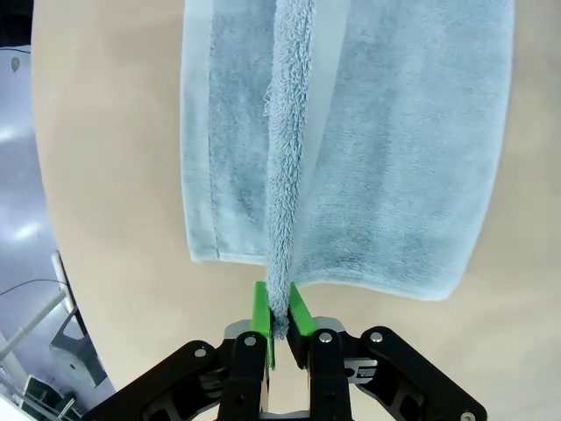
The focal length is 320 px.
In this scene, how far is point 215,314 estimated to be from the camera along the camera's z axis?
22.3 centimetres

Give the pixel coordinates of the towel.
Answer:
(387, 157)

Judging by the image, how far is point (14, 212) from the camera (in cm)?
147.3

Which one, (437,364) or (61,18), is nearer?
(61,18)

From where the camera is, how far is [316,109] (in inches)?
5.84

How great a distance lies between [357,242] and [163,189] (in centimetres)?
12.1

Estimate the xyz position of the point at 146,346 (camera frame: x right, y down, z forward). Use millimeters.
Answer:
(-120, 117, 255)

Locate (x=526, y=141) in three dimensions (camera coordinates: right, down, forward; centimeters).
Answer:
(14.1, -4.3, 13.9)

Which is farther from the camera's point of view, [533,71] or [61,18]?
[61,18]

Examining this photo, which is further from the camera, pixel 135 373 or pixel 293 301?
pixel 135 373

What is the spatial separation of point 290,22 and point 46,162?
8.22 inches

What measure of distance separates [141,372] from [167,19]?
30.9cm

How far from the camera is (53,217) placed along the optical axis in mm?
218

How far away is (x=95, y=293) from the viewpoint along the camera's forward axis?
0.242m

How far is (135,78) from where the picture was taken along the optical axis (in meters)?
0.164

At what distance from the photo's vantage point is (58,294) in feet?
5.011

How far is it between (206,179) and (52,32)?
16.4 centimetres

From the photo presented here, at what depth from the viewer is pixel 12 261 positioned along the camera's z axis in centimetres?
166.4
